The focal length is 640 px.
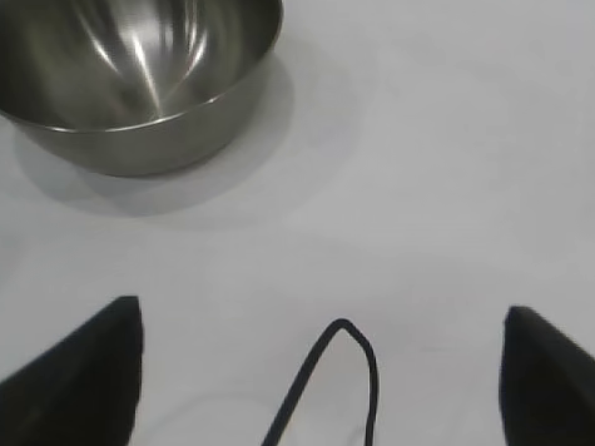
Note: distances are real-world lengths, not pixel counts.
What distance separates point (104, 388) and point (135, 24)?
47.0 centimetres

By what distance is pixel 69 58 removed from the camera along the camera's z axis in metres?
0.503

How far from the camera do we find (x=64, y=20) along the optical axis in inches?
19.62

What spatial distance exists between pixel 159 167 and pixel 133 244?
0.054 metres

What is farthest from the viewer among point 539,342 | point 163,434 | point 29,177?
point 29,177

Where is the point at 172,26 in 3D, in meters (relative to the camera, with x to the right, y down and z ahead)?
(-0.103, -0.161, 0.525)

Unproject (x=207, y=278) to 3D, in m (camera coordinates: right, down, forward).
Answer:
(-0.057, 0.035, 0.416)

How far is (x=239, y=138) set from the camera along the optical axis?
1.605 ft

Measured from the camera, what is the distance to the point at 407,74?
52.8 centimetres

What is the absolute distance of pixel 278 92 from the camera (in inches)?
20.46

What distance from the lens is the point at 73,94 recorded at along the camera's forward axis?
499 millimetres

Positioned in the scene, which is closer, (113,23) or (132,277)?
(132,277)

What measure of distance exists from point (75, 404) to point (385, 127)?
421mm

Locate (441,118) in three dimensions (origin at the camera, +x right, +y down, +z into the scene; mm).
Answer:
(113, -82, 495)

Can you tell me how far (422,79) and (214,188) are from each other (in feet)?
0.651

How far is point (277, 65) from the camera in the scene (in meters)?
0.541

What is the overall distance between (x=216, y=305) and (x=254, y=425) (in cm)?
7.9

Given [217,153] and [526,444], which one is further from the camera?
[217,153]

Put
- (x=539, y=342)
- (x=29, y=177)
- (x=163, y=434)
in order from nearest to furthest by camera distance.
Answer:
(x=539, y=342)
(x=163, y=434)
(x=29, y=177)

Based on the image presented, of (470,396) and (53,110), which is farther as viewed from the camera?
(53,110)

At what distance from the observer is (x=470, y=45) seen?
54.9 centimetres

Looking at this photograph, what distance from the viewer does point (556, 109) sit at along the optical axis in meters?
0.496

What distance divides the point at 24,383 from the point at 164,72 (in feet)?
1.515
